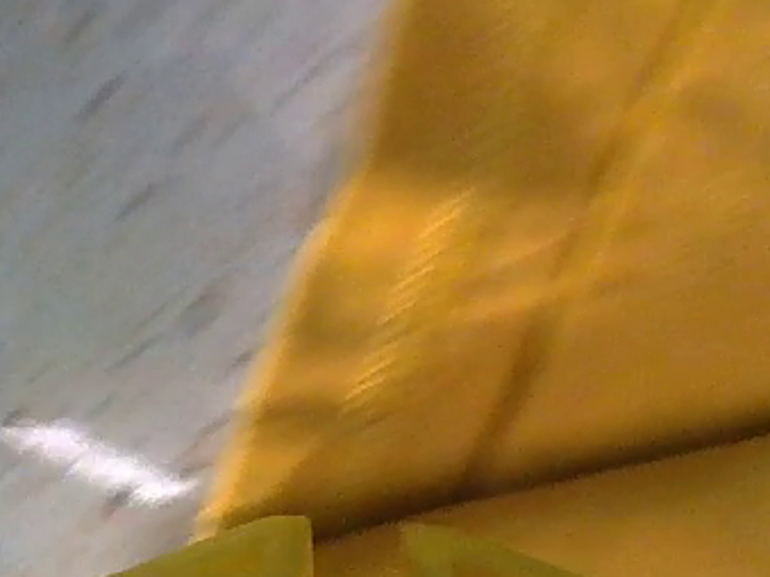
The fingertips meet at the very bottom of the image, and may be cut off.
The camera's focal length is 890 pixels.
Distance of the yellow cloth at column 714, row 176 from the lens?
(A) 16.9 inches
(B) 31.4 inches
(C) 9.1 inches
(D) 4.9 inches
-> (D)
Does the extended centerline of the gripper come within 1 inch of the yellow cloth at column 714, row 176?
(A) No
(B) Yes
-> (A)
